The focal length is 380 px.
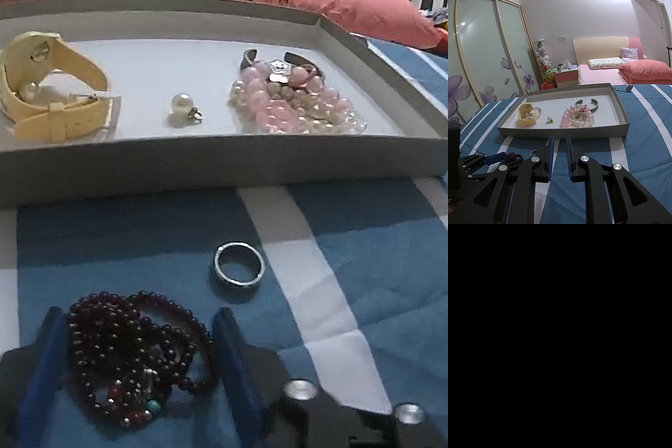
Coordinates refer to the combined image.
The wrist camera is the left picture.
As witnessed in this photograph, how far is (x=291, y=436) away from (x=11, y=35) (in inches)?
12.58

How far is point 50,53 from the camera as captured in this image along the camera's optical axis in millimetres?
197

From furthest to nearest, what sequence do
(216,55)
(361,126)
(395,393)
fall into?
(216,55) → (361,126) → (395,393)

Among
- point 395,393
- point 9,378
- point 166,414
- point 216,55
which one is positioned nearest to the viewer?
point 9,378

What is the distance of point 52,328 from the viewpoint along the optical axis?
0.10 m

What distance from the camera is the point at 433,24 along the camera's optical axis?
1.85m

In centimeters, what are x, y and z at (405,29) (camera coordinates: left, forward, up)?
(-69.3, 113.9, 67.7)

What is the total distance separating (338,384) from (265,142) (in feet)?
0.34

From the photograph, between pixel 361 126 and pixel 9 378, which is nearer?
pixel 9 378

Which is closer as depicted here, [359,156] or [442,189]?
[359,156]

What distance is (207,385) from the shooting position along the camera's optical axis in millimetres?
120

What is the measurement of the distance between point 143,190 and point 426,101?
22.3 centimetres

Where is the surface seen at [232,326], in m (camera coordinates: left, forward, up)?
(-0.003, 0.111, -0.030)

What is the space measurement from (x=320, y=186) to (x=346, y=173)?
0.02 m

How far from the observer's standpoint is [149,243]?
0.15 meters

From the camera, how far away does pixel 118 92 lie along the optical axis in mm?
224

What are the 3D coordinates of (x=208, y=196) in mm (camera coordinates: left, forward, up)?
(7, 178, 13)

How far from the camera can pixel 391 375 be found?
13.8 centimetres

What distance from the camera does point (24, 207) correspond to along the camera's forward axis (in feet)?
0.49

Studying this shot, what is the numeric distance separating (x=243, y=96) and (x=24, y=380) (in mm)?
202

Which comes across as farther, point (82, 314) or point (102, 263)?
point (102, 263)

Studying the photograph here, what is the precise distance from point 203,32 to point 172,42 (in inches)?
1.41

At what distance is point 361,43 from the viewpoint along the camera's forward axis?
302 millimetres
